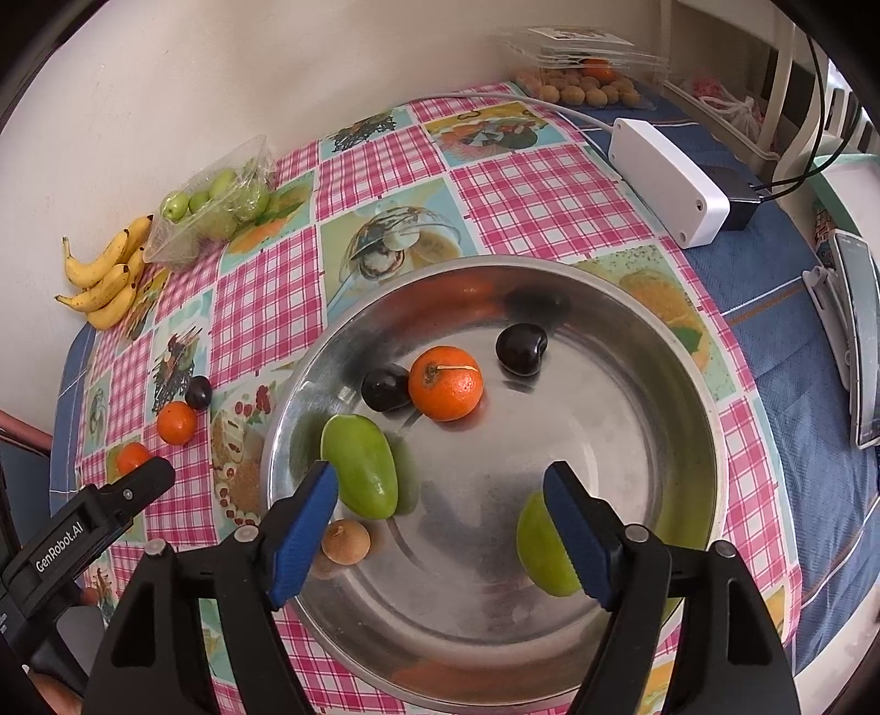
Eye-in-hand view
If the green fruit at 356,447 were nudged slightly to the left from the camera's view, would the green fruit at 356,447 and the dark plum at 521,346 end up closer together or further apart?

Further apart.

Suppose the robot is aiming for the green fruit at 356,447 but is positioned above the dark plum by mistake. To fix this, should it move left or right?

Left.

